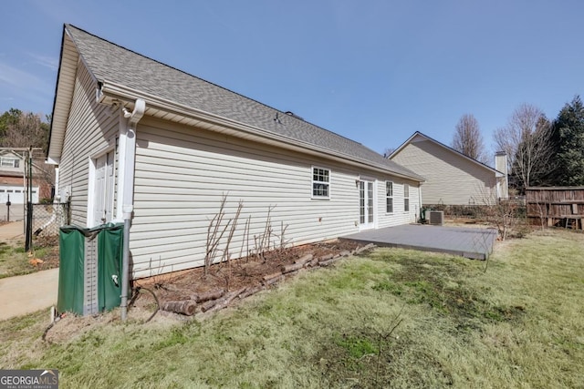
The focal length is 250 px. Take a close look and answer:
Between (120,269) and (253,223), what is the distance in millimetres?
2803

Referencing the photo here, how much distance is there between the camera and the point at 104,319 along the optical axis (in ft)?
9.67

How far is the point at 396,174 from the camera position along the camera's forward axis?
12047 millimetres

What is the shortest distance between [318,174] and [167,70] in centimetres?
498

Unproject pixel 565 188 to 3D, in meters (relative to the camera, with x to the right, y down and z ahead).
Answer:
(12.55, -0.29, 11.40)

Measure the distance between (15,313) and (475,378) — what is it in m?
5.26

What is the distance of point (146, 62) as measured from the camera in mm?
6145

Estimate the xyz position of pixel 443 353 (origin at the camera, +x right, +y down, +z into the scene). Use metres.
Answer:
(1.43, 1.50, 2.34)

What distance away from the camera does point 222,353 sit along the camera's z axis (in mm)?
2359

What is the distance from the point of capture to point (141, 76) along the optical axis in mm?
4684

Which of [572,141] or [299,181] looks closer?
[299,181]

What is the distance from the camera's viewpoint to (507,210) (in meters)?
9.09

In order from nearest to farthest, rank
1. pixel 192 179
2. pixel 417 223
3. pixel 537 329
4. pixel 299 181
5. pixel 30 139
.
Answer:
pixel 537 329
pixel 192 179
pixel 299 181
pixel 417 223
pixel 30 139

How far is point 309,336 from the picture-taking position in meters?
2.65

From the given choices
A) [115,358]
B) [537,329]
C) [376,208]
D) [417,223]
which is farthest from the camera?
[417,223]

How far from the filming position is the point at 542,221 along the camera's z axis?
11.7 meters

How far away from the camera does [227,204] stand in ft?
16.9

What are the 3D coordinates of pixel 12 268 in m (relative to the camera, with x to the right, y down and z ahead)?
(-5.70, 1.51, 5.06)

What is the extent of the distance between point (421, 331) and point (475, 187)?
20.4m

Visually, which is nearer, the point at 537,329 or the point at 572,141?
the point at 537,329

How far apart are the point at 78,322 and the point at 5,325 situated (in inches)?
37.1

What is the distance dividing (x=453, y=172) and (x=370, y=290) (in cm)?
1982

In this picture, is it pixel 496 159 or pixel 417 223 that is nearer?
pixel 417 223
